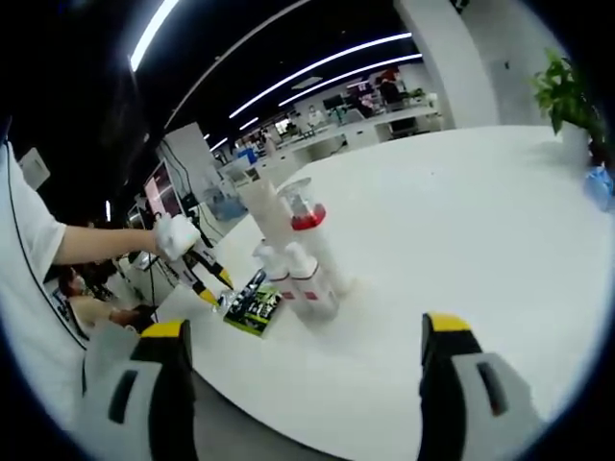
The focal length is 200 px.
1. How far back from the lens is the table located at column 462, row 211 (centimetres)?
28.9 centimetres
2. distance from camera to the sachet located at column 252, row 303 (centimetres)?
33.3 centimetres
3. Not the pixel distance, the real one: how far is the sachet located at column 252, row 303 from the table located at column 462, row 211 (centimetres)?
42.1 centimetres
